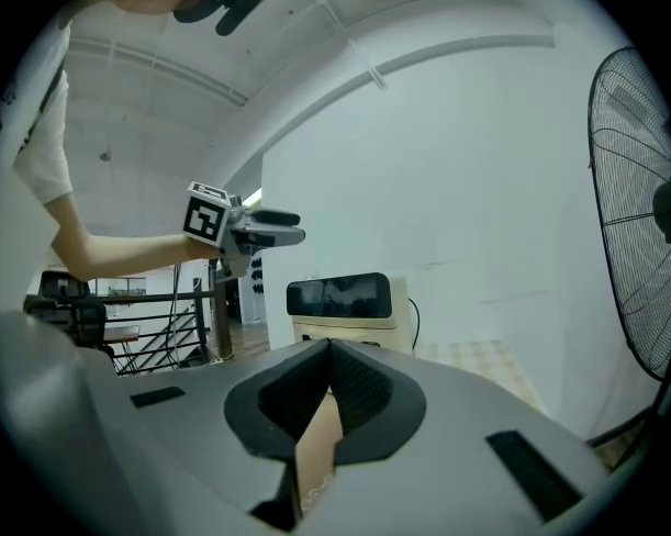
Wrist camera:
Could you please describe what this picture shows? A wide-angle view from a gripper in a white-walled room shows its dark jaws around a flat tan item, a cream appliance with a dark glossy front ahead, and a person's arm with a device bearing a black-and-white marker cube on the left.
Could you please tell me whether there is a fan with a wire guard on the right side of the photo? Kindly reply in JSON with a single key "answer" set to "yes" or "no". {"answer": "yes"}
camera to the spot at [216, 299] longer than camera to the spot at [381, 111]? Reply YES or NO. YES.
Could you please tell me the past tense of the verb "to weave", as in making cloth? Wove
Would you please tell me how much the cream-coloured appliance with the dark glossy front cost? Sorry, the photo can't show its price.
